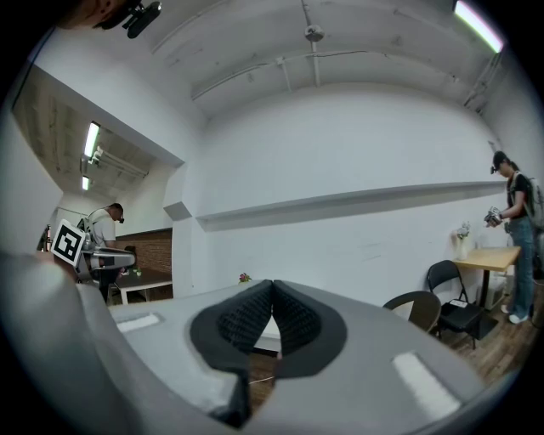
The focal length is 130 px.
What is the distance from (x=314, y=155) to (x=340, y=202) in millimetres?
483

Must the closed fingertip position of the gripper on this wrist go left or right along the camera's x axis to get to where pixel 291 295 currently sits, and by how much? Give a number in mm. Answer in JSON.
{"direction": "right", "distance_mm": 20}

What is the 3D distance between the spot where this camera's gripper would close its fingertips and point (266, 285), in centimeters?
0.7

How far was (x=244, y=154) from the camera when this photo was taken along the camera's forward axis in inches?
50.34

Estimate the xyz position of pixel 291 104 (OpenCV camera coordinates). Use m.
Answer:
(0.228, -1.374, 1.264)

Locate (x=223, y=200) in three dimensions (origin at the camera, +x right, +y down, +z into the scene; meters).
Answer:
(-0.501, -0.172, 1.226)

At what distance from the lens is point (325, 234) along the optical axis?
1.047 meters

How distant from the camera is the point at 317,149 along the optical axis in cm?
104.4

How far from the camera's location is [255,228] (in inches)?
49.18

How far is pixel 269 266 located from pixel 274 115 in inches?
66.19

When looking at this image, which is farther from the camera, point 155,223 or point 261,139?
point 155,223

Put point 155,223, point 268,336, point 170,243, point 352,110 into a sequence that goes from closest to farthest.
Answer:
point 268,336 → point 352,110 → point 155,223 → point 170,243

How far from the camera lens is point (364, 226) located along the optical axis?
37.85 inches

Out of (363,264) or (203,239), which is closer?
(363,264)

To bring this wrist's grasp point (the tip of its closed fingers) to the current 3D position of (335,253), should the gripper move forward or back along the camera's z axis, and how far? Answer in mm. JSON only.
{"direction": "forward", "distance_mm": 885}

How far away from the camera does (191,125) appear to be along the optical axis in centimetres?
140.1

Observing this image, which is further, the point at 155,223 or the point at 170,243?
the point at 170,243

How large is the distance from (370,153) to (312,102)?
944 mm

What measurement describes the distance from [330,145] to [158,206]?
2525 mm

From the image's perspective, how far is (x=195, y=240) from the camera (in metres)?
1.283

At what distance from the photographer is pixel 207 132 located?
5.337ft

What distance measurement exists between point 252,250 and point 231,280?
15.82 inches

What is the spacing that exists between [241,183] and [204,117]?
63.05 inches

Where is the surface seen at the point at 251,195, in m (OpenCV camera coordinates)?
(-0.200, -0.194, 1.138)

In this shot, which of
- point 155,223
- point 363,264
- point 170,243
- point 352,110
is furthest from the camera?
point 170,243

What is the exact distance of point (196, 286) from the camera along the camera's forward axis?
45.63 inches

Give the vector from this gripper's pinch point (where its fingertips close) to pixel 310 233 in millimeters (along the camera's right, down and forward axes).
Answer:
(332, 86, 981)
